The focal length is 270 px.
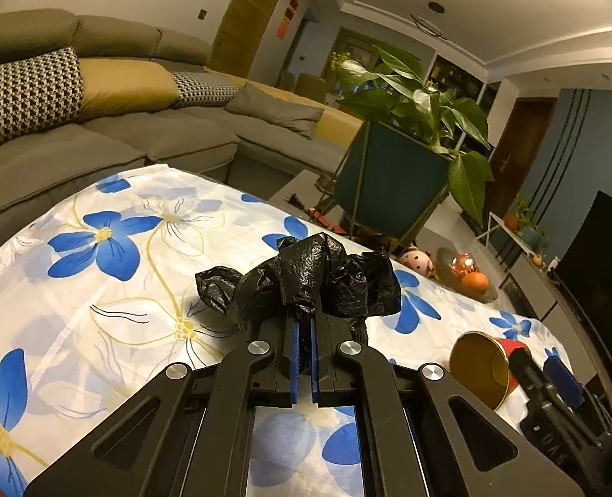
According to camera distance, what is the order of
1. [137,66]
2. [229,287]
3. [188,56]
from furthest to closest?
[188,56]
[137,66]
[229,287]

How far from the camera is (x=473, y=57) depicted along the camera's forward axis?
286.2 cm

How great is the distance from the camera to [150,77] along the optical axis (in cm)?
97.7

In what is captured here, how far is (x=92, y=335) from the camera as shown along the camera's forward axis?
0.10 m

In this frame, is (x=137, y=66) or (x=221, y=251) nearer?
(x=221, y=251)

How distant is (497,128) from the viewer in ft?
9.92

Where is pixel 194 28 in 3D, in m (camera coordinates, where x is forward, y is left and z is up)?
(1.433, 0.916, 1.763)

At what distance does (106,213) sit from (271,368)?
21.6 cm

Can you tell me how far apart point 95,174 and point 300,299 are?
2.286 ft

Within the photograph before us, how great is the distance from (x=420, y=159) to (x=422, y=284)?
0.17 metres

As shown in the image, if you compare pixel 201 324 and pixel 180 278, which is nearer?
pixel 201 324

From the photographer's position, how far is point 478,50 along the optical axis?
8.356 feet

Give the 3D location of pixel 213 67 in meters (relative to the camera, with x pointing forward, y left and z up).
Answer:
(2.053, 0.929, 1.781)

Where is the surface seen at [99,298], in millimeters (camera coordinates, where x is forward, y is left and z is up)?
(121, 124, -32)

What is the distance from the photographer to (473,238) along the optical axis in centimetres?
282.1

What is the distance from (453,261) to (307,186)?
51.6 cm

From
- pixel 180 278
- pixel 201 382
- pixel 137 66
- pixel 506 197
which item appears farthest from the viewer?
pixel 506 197

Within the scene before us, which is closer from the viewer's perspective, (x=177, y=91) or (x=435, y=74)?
(x=177, y=91)

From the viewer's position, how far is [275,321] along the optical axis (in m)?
0.09

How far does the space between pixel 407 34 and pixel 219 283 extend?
496.8 cm

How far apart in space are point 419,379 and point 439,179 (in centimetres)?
34.5

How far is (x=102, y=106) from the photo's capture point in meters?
0.75

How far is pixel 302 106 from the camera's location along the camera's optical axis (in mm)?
1693
